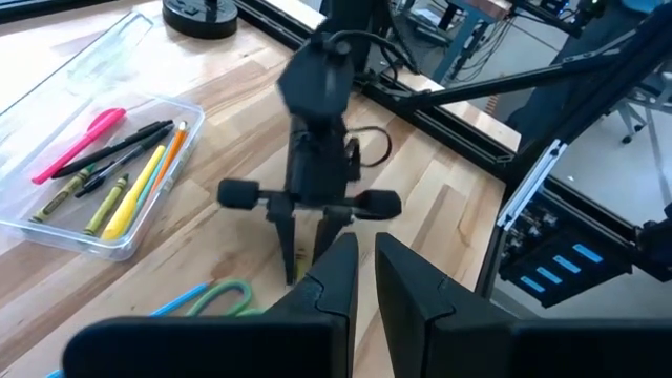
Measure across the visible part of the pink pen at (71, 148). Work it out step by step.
Real size ≈ 12.9 cm
Edges: (32, 181), (120, 108)
Apparent size = √((120 - 32)² + (181 - 108)²) = 114 px
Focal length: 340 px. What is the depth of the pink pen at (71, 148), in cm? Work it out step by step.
Depth = focal length × real size / apparent size = 340 × 12.9 / 114 = 38.5 cm
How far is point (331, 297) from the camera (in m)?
0.065
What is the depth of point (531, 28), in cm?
307.9
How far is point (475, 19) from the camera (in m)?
1.400
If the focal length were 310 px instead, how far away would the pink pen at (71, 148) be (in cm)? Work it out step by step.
Depth = focal length × real size / apparent size = 310 × 12.9 / 114 = 35.1 cm
